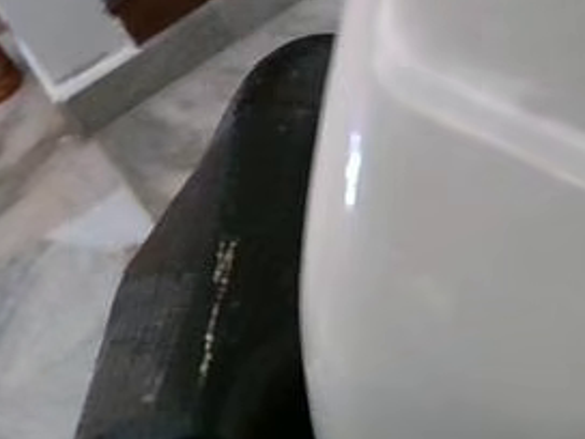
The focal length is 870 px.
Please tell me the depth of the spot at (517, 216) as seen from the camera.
The camera is 65 millimeters from the spot at (517, 216).

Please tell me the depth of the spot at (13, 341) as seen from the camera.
The camera is 1147 millimeters from the spot at (13, 341).

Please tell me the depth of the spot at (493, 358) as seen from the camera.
The camera is 67 millimeters from the spot at (493, 358).

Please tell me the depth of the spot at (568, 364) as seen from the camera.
The camera is 65 millimeters from the spot at (568, 364).

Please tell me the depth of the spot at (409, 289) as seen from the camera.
The camera is 67 millimeters from the spot at (409, 289).

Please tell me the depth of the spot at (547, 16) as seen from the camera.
The camera is 63 millimeters from the spot at (547, 16).

